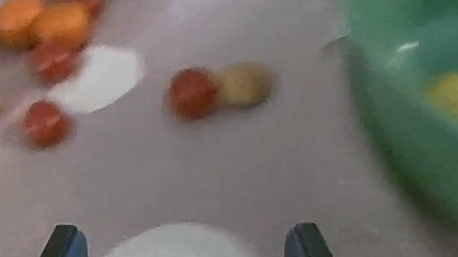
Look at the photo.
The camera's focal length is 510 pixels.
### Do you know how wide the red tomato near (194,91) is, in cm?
2.9 cm

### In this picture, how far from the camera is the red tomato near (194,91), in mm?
276 mm

